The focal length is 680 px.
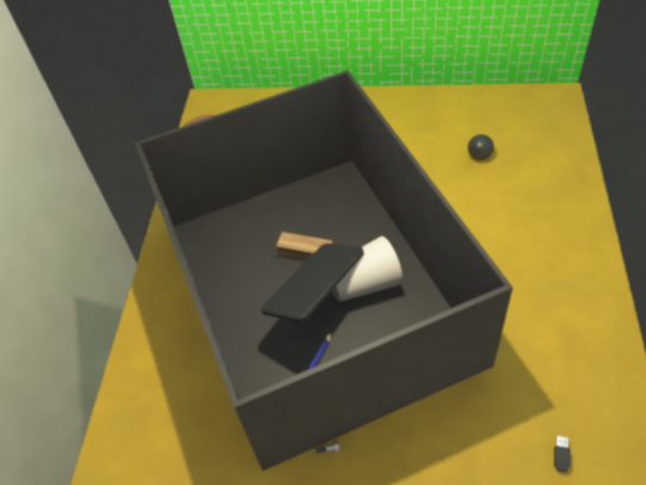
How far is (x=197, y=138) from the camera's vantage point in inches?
35.10

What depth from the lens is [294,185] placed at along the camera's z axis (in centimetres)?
102.4

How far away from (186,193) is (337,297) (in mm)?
269

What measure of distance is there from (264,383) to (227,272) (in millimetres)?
181

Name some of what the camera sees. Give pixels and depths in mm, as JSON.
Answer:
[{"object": "block", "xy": [297, 246], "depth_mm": 916}, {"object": "cup", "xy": [370, 272], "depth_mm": 844}, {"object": "ball", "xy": [481, 147], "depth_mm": 997}, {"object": "phone", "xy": [312, 282], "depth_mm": 819}]

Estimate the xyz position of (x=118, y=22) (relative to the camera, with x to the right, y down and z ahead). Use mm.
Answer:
(-766, -824, 2526)

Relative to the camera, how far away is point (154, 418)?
0.81 m

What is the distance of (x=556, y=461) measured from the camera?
73.0cm

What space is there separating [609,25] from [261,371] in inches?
77.98

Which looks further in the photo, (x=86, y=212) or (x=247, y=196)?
(x=86, y=212)

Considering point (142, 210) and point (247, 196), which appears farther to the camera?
point (142, 210)

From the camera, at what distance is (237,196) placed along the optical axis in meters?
1.00

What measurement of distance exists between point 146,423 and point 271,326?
191 millimetres

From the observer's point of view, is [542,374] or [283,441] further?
[542,374]

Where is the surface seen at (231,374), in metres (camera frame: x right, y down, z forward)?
(-0.113, 0.163, 0.835)

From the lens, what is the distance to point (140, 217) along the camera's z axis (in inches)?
75.09

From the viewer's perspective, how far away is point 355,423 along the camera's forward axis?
768mm

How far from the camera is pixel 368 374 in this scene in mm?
690
